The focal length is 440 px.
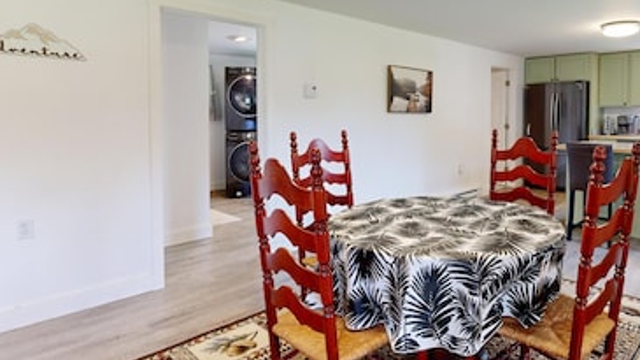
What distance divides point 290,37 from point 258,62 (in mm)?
361

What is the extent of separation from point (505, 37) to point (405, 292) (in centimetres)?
455

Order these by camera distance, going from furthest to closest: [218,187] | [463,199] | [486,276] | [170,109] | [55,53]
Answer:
[218,187]
[170,109]
[55,53]
[463,199]
[486,276]

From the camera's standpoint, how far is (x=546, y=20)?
391 cm

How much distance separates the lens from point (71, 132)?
3027mm

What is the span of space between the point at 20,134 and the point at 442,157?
4212 millimetres

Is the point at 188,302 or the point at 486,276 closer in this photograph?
the point at 486,276

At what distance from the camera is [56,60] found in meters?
2.92

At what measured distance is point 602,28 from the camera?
3.99 m

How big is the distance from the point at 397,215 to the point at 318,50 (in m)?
2.44

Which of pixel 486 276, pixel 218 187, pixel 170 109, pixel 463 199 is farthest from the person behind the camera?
pixel 218 187

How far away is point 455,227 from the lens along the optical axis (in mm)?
1839

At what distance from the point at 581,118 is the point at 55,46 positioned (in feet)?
20.4

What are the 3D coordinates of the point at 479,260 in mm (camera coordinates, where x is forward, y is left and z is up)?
(1454, -553, -275)

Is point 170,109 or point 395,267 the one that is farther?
point 170,109

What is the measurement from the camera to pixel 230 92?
21.7 ft

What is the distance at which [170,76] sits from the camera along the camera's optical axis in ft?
14.8

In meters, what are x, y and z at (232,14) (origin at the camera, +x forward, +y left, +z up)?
(3.47, 0.65, 1.29)

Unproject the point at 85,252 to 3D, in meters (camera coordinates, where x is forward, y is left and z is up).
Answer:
(3.17, 1.41, -0.42)

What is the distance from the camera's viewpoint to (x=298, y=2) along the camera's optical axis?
3763 millimetres

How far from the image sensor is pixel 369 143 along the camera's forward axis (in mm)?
4591

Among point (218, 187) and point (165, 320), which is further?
point (218, 187)

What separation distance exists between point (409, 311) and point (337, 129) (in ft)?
9.58
